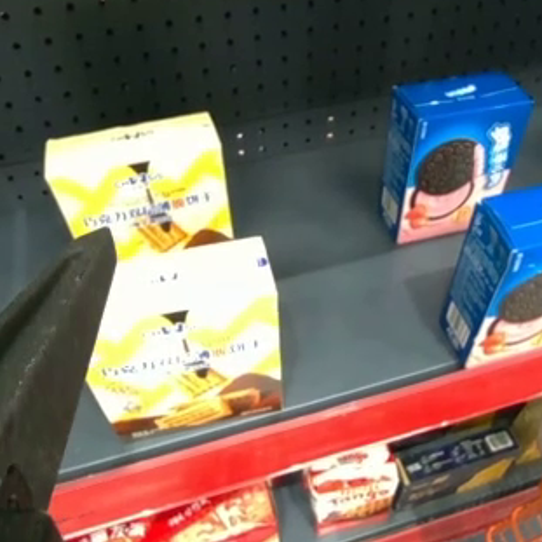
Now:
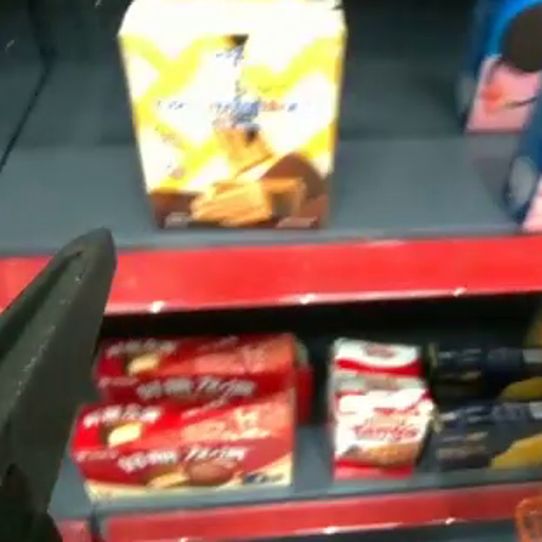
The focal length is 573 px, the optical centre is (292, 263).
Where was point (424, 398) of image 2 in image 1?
[390, 460]
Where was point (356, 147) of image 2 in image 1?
[293, 289]
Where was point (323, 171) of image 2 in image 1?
[276, 376]
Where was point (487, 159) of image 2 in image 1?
[419, 275]
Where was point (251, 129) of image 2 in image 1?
[203, 368]
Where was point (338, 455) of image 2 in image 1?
[321, 521]
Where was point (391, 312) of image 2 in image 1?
hidden
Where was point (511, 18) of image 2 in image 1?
[424, 157]
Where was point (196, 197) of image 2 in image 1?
[157, 418]
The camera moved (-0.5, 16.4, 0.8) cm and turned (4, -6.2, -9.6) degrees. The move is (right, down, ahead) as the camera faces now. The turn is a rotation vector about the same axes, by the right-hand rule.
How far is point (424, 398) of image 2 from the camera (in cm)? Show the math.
Match in image 1: (390, 460)
Lens distortion: small
With the camera's turn undone = (390, 460) rotated by (-4, 6.2, 9.6) degrees = (419, 531)
Shift in y = 531 - 398 = 133 px
Pixels from centre = 531 - 263 = 268 px
Depth = (focal length · move down - pixels from centre · move ahead) / shift = (573 · 16.4 - 268 · 0.8) / 133 = (9397.2 - 214.4) / 133 = 9182.8 / 133 = 69.0 cm
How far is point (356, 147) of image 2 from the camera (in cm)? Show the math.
Match in image 1: (293, 289)
Lens distortion: small
With the camera's turn undone = (293, 289) rotated by (-4, 6.2, 9.6) degrees = (347, 334)
Shift in y = 334 - 147 = 187 px
Pixels from centre = 334 - 263 = 71 px
Depth = (focal length · move down - pixels from centre · move ahead) / shift = (573 · 16.4 - 71 · 0.8) / 187 = (9397.2 - 56.8) / 187 = 9340.4 / 187 = 49.9 cm
